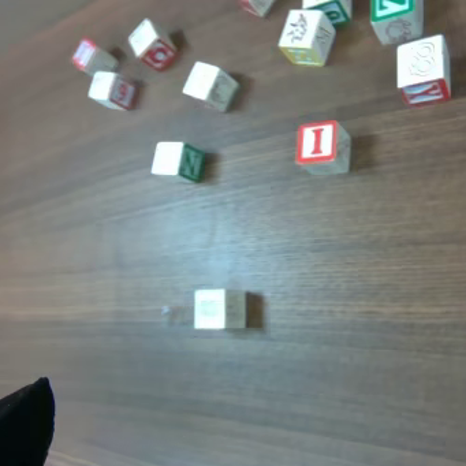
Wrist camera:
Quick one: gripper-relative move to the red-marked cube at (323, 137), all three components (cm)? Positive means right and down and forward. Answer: (3.9, -1.0, 24.7)
